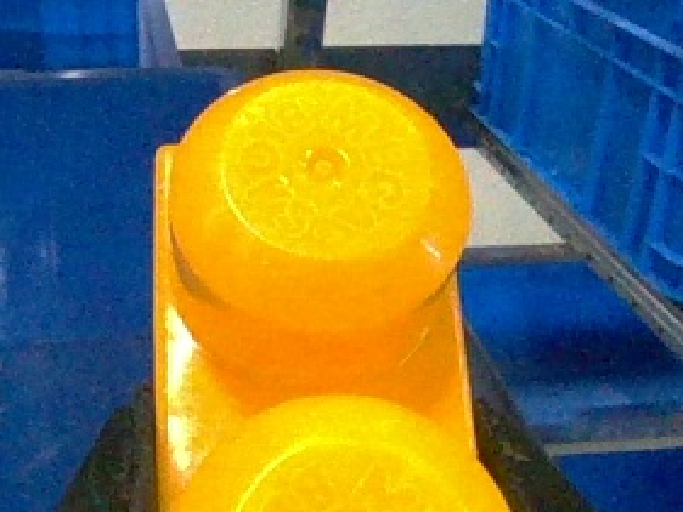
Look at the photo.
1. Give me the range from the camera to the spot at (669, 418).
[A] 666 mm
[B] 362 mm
[A]
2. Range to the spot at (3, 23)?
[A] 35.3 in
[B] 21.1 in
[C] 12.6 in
[A]
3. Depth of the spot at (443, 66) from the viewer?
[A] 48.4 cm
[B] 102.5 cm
[B]
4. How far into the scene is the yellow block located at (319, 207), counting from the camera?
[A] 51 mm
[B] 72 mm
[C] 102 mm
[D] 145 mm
[B]
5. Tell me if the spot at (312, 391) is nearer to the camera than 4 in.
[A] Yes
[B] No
[A]
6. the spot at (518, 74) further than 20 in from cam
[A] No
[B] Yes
[B]
